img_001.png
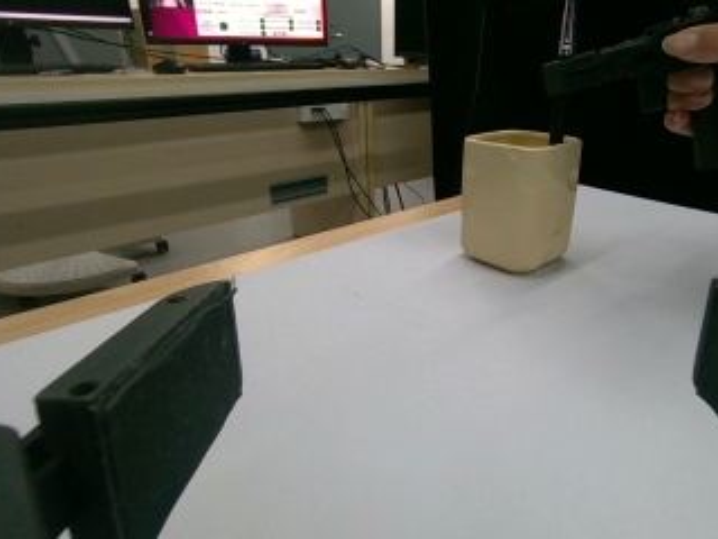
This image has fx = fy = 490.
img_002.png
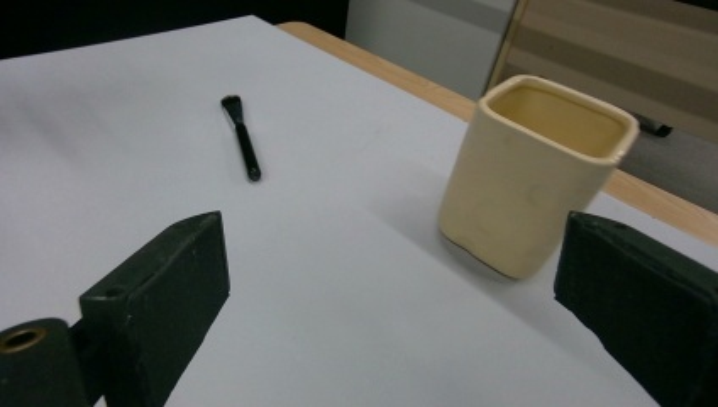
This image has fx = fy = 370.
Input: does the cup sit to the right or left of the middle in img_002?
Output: right
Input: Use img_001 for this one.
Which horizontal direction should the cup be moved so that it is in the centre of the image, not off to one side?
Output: left
